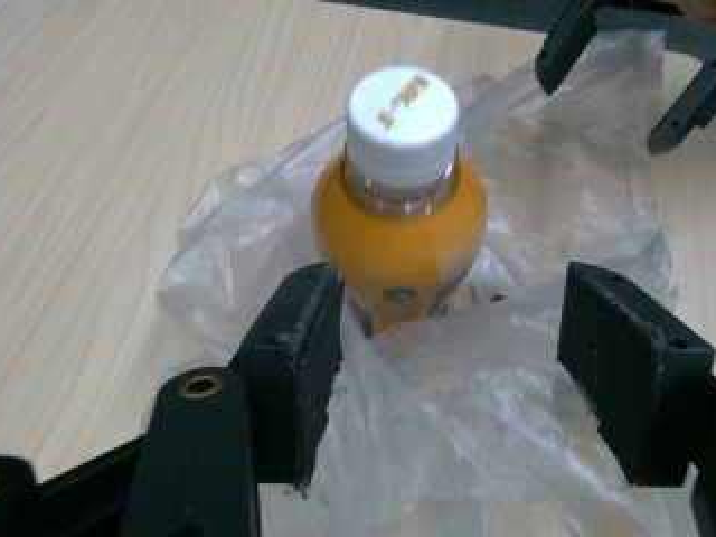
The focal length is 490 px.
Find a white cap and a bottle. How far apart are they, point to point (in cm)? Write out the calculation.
White cap: at (403, 104), depth ≈ 12.3 cm
Bottle: at (397, 204), depth ≈ 13.7 cm
Difference in the image plane ≈ 2.4 cm
Depth difference = 13.7 − 12.3 = 1.4 cm
Distance = √(difference in the image plane² + depth difference²) = √(2.4² + 1.4²) = 2.8 cm
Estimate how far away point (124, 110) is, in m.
0.344
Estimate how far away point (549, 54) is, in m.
0.234
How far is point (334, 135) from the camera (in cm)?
26.1
